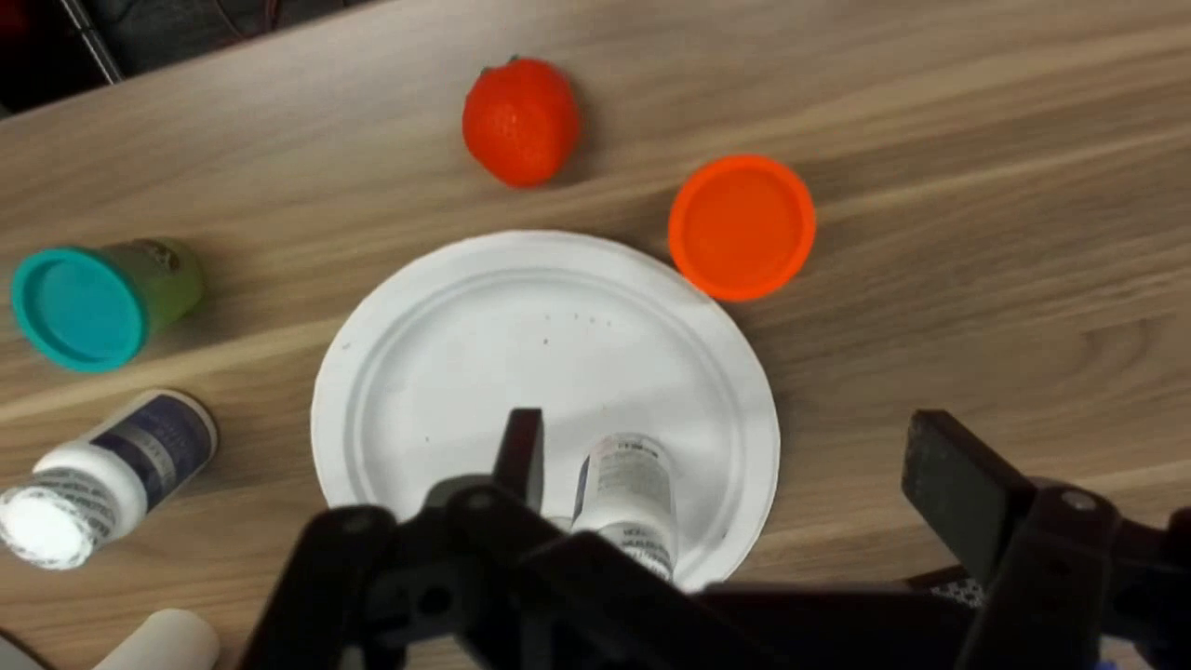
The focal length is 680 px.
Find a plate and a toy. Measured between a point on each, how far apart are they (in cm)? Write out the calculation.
Plate: pixel (465, 363), depth ≈ 32.4 cm
Toy: pixel (521, 124), depth ≈ 24.4 cm
Gap across the image ≈ 9.5 cm
Depth gap = 32.4 - 24.4 = 8.0 cm
Total distance = √(gap across the image² + depth gap²) = √(9.5² + 8.0²) = 12.4 cm
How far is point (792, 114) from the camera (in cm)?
27.8
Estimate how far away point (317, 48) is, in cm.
28.0
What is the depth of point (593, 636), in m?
0.082
